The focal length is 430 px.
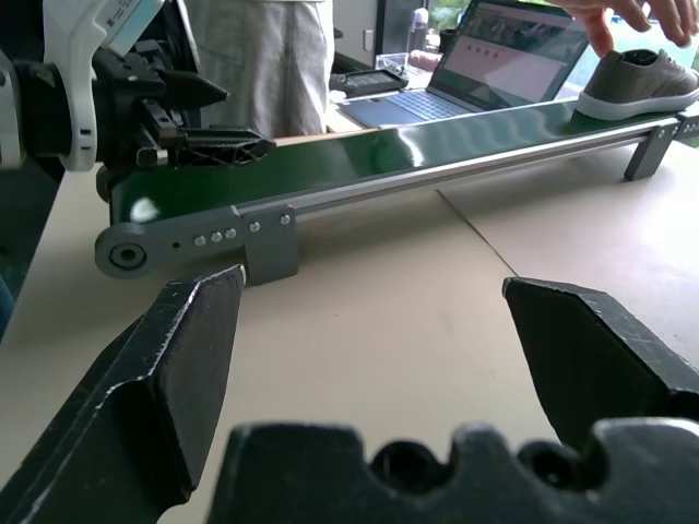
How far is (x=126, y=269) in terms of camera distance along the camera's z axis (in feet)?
0.787

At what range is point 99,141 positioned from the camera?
23.7 centimetres

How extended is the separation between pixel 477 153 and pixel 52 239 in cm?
33.4

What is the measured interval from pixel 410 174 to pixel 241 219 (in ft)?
0.403

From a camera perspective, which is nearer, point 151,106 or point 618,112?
point 151,106

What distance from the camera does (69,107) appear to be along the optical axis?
0.218 m

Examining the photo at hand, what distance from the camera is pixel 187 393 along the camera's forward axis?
0.066 metres

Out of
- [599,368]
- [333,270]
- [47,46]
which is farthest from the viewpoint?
[333,270]

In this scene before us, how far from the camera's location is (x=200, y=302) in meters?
0.075

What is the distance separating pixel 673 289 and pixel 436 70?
57.4 cm

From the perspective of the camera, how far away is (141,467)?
0.061m

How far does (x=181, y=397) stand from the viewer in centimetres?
6.4

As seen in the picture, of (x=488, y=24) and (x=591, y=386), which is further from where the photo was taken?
(x=488, y=24)

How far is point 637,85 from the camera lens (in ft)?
1.264

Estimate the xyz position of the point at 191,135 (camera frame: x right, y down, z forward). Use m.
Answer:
(-0.090, -0.074, 0.252)

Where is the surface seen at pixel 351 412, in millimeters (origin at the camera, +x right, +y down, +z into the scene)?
(3, 76, 217)

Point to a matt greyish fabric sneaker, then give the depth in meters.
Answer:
(638, 82), 0.384 meters

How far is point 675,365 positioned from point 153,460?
2.99 inches
